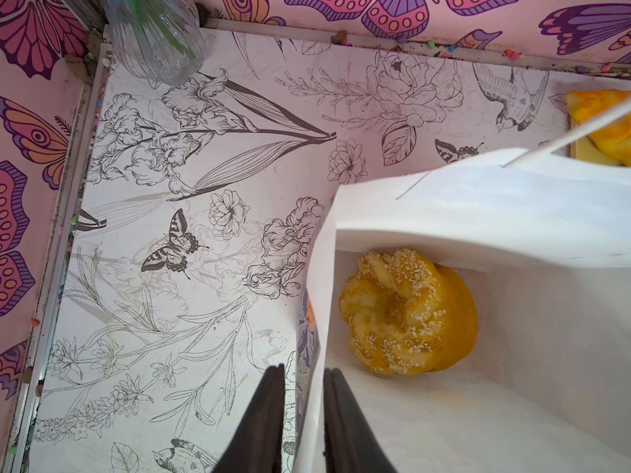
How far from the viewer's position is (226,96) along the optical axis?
0.373 m

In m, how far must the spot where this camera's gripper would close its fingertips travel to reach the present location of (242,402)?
0.297

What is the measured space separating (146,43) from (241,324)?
35.0cm

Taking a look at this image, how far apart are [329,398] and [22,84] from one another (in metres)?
0.516

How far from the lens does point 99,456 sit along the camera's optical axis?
32.6cm

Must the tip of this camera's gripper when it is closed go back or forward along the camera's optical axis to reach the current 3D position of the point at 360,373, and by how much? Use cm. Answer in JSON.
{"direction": "forward", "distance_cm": 17.1}

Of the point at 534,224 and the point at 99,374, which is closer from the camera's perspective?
the point at 534,224

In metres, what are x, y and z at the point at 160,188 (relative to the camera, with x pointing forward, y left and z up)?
(0.358, 0.213, 0.062)

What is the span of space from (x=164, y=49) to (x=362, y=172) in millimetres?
296

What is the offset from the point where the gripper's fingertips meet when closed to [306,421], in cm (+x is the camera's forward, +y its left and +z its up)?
(-1.0, 0.0, -0.7)

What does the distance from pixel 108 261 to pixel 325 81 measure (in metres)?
0.378

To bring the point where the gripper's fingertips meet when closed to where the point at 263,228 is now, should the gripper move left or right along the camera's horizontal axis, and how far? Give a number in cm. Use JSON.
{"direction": "left", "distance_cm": 6.8}

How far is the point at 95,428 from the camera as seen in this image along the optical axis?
32.9 cm

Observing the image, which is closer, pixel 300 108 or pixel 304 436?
pixel 304 436

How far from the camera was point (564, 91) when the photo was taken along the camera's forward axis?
0.388 m

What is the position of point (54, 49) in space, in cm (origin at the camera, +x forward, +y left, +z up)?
(36.5, 37.4, 25.2)

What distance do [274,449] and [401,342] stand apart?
0.178 metres

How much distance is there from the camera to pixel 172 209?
0.356 meters

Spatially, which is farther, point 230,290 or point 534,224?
point 230,290

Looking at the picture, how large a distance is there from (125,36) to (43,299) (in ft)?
1.171

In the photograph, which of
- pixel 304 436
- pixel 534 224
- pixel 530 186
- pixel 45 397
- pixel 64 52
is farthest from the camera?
pixel 64 52

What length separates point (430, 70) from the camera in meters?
0.386

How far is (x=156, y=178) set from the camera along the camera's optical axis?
0.359 m

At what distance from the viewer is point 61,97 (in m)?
0.383

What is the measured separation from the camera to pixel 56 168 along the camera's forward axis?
1.269 feet

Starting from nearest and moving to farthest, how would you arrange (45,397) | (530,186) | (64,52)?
(530,186), (45,397), (64,52)

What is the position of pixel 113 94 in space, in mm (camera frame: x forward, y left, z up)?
(368, 289, 190)
